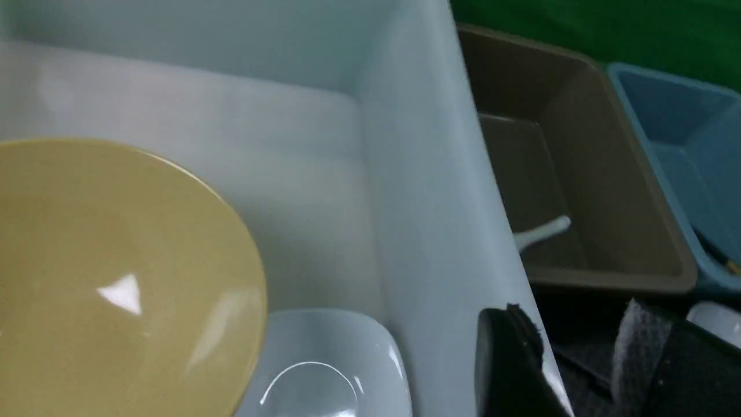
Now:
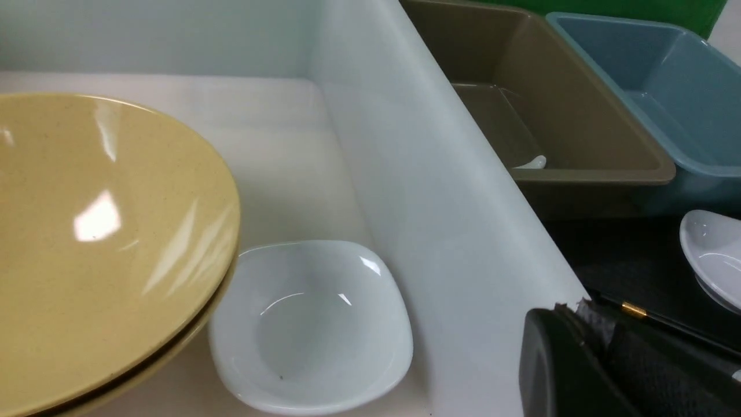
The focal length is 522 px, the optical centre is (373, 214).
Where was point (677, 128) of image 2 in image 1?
[708, 198]
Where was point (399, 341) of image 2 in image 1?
out of view
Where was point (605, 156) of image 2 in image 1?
[632, 243]
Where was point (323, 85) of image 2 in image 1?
[362, 107]
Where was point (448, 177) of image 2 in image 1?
[479, 304]
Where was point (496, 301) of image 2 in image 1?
out of view
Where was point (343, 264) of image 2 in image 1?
[357, 341]
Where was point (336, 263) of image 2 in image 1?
[350, 339]
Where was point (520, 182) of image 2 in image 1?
[545, 283]
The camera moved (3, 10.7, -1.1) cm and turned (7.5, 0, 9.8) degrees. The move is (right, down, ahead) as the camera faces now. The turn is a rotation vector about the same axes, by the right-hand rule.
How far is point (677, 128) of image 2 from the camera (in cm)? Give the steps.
Same point in image 1: (708, 198)
Lens distortion: small
With the camera's turn undone = (708, 198) rotated by (-7.5, 0, -9.8) degrees = (705, 209)
Parallax in y = 209 - 128 = 81 px
Pixels from centre = 209 - 214 = -5 px
Depth = (focal length · move down - pixels from centre · move ahead) / parallax = (522 · 10.7 - (-5) · (-1.1)) / 81 = (5585.4 - 5.5) / 81 = 5579.9 / 81 = 68.9 cm
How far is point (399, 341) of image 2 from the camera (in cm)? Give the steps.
Same point in image 1: out of view, so can't triangulate
Depth ≈ 34.0 cm
